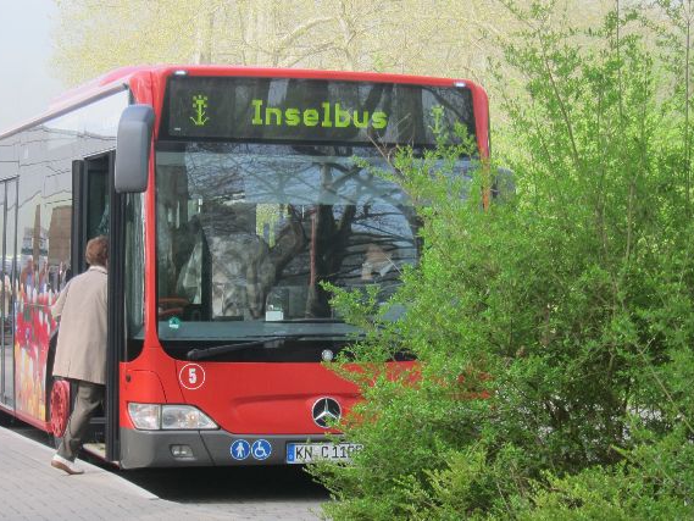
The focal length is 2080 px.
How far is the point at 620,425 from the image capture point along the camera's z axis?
8452 mm

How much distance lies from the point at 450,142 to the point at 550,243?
565 centimetres

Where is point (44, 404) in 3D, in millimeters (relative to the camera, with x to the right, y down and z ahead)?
(-2491, 1185, 17097)

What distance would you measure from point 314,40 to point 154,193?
3748 cm

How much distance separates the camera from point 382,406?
30.2 ft

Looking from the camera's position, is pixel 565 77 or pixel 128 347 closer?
pixel 565 77

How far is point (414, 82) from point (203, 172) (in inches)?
66.9

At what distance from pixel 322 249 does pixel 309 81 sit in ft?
4.33

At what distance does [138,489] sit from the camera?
13.5m

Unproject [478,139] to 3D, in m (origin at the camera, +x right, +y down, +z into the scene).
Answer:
(0.90, -0.82, 14.13)

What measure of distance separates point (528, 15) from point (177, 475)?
8.58 meters

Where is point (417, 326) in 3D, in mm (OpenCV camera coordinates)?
(306, 285, 9002)

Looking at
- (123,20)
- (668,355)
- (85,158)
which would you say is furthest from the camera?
(123,20)

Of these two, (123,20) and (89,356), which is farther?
(123,20)

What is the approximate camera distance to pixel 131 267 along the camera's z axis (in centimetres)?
1375

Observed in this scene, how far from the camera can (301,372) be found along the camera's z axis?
1367cm

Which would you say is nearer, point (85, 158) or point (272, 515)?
point (272, 515)

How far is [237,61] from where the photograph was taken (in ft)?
177

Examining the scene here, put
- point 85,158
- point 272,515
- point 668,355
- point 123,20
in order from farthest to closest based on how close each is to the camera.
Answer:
point 123,20, point 85,158, point 272,515, point 668,355

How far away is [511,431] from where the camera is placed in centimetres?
868

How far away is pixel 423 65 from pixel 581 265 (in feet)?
123

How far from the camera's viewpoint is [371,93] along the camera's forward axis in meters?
14.3

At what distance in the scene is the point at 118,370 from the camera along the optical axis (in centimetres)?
1395
